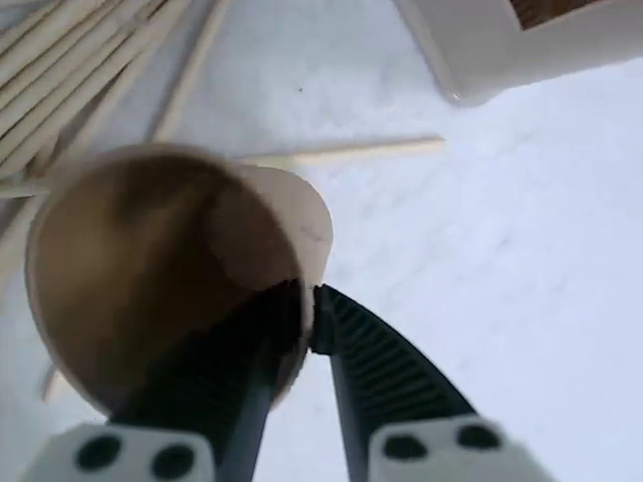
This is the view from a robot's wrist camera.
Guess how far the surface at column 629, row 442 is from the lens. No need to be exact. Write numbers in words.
Twenty-nine centimetres.
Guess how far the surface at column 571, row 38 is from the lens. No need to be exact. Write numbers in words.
Fifteen centimetres.
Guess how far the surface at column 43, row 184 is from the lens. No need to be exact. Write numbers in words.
Seventeen centimetres.
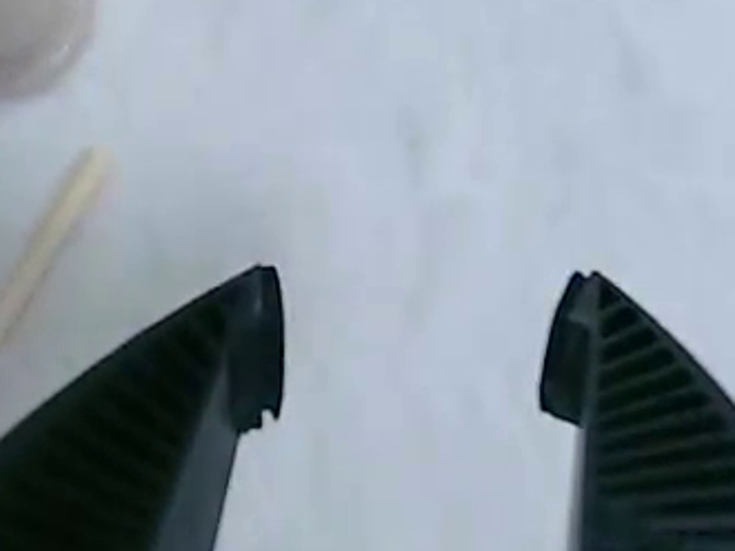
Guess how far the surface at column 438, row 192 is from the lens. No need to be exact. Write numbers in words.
Twenty centimetres.
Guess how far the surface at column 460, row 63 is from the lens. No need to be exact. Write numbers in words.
Twenty centimetres.
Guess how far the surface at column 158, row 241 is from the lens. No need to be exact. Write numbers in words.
Twenty centimetres.
